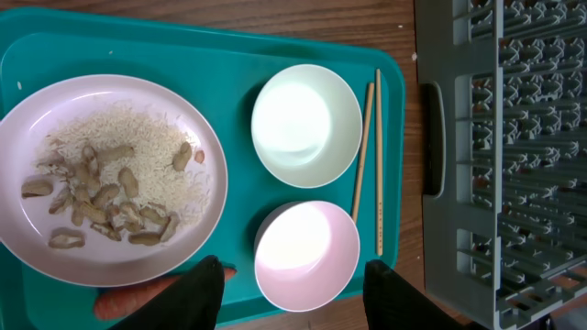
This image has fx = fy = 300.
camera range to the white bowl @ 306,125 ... 33.6 centimeters
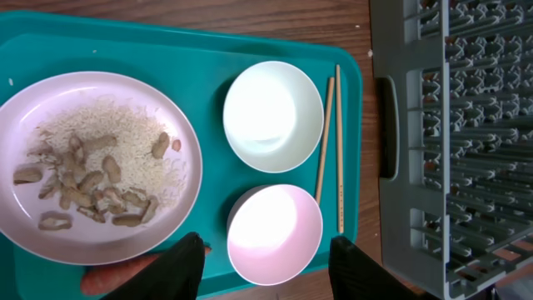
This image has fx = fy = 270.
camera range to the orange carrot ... 26.4 centimeters
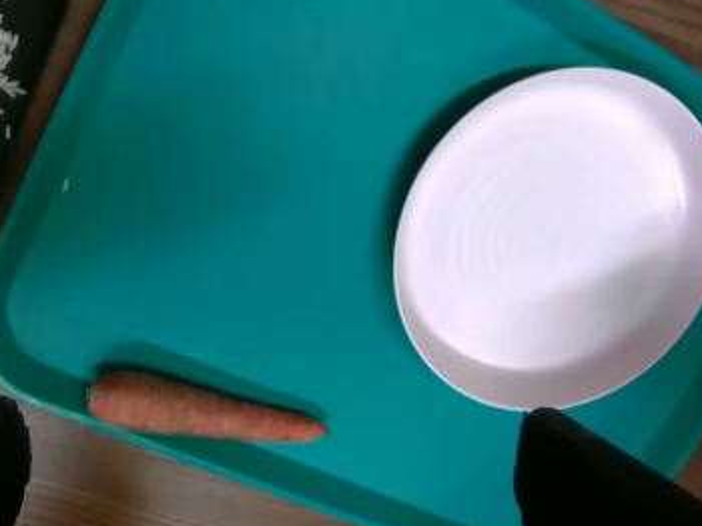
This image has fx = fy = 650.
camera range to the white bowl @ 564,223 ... 35.3 centimeters
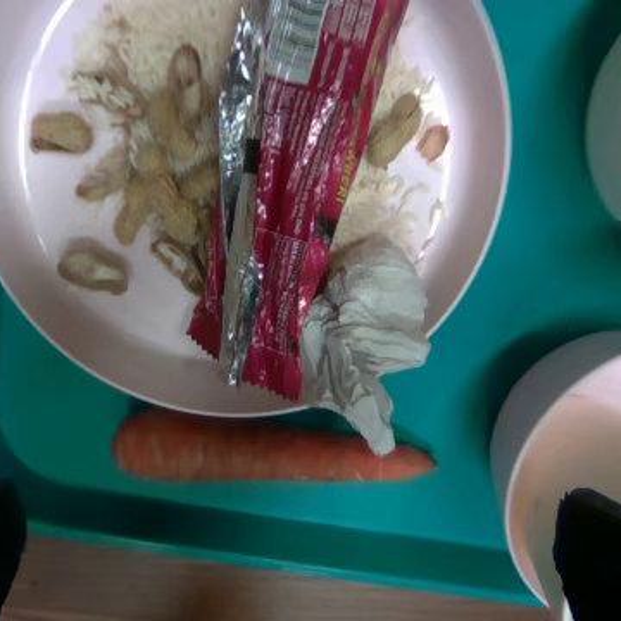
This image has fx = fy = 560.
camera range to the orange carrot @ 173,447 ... 20.9 centimeters
